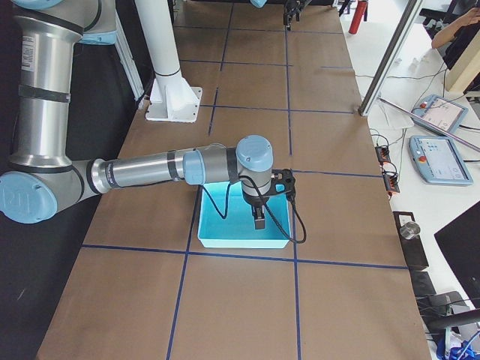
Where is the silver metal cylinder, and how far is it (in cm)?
(411, 229), 109.0 cm
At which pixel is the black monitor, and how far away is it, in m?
(459, 240), 0.906 m
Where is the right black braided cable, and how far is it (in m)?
(223, 215), 1.104 m
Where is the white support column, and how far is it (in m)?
(172, 98), 1.371 m
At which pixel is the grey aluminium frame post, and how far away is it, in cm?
(409, 12), 102.9 cm
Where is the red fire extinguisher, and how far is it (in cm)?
(360, 11), 195.5 cm
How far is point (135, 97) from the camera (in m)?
1.44
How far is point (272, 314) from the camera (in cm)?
90.8
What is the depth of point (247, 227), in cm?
107.4
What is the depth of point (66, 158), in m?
0.62
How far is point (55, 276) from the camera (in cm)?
104.4
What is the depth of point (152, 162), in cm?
71.5
